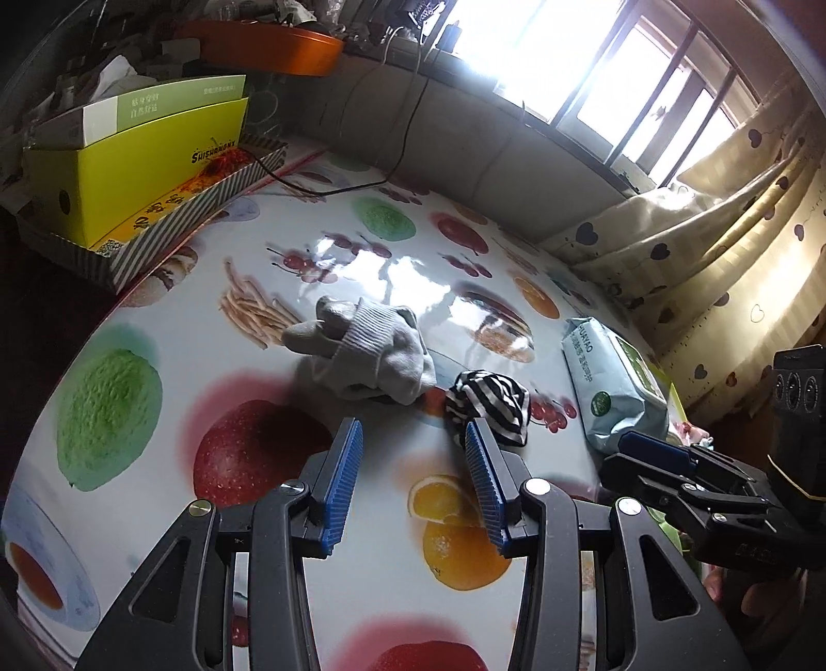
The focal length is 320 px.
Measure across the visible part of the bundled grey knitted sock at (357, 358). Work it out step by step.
Actual span ~ 6.1 cm
Opposite edges: (354, 398), (364, 298)
Span in pixels = sqrt((364 - 354)**2 + (398 - 298)**2) = 100 px
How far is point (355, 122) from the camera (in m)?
0.475
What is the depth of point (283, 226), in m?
0.275
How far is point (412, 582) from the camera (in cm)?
13.5
